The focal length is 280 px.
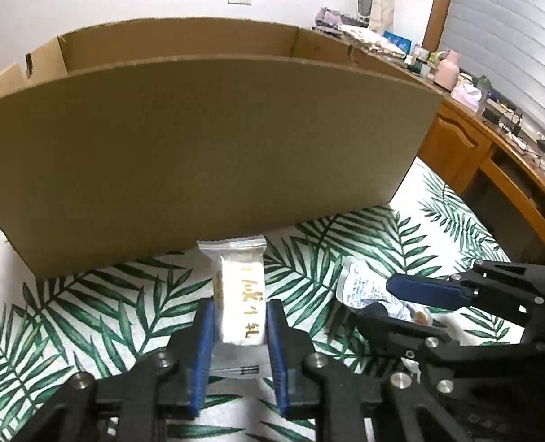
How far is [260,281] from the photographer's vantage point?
0.12 m

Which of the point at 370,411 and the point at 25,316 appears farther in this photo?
the point at 25,316

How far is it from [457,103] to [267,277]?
1.43m

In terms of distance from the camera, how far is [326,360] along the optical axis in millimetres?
77

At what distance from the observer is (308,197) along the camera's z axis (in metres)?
0.19

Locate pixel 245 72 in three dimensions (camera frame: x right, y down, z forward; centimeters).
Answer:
(-1.0, -6.2, 10.2)

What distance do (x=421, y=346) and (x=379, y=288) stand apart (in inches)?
2.47

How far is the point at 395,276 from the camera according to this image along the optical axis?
169 mm

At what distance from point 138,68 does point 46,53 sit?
19.2cm

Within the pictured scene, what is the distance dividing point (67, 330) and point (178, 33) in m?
0.31

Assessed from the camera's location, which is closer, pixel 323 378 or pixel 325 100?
pixel 323 378

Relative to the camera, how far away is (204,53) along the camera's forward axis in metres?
0.28

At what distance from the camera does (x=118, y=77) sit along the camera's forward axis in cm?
7.9

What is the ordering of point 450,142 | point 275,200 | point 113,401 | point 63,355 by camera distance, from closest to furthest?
point 113,401
point 63,355
point 275,200
point 450,142

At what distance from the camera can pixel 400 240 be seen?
0.23 meters

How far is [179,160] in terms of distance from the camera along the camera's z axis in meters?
0.12

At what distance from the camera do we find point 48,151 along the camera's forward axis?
0.272 feet

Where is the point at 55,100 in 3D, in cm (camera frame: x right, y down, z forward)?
(-7.7, -4.6, 7.1)

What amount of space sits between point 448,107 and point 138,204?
4.681 feet

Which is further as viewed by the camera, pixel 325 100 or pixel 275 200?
pixel 275 200

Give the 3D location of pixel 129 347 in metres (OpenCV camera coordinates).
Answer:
(-0.075, 0.068, 0.122)

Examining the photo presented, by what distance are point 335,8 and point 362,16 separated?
0.730 ft

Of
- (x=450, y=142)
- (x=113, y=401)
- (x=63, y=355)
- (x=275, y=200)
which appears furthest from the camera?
(x=450, y=142)
